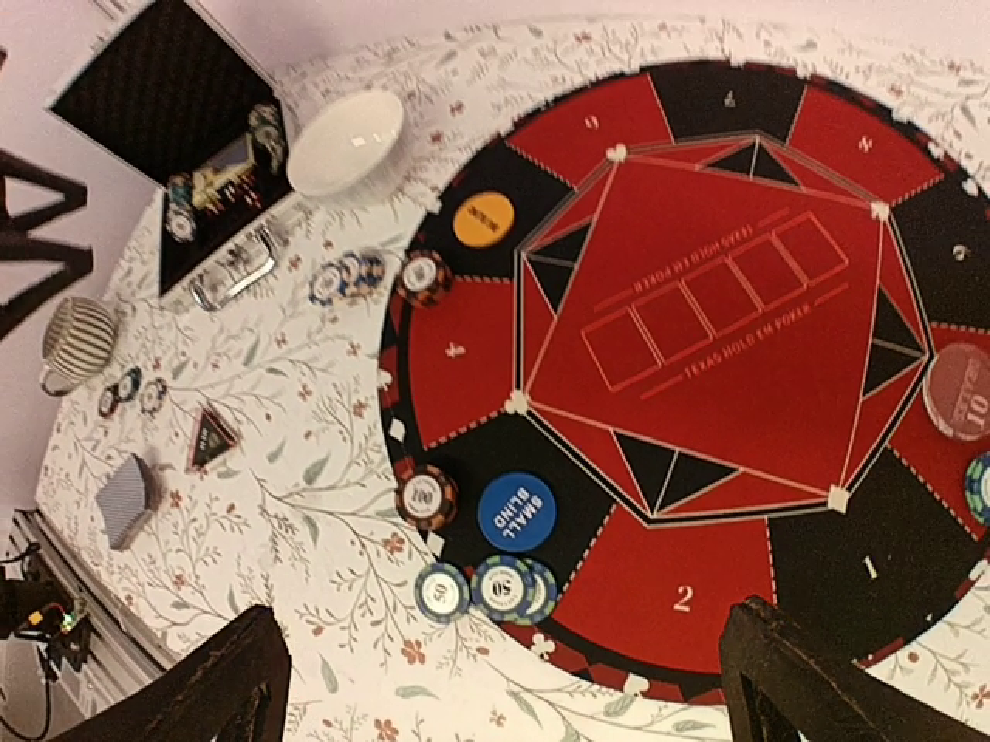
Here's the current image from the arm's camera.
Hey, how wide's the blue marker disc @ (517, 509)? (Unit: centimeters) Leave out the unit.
4.8
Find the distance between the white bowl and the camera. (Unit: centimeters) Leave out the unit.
43.9
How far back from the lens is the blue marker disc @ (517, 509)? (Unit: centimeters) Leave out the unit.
30.8
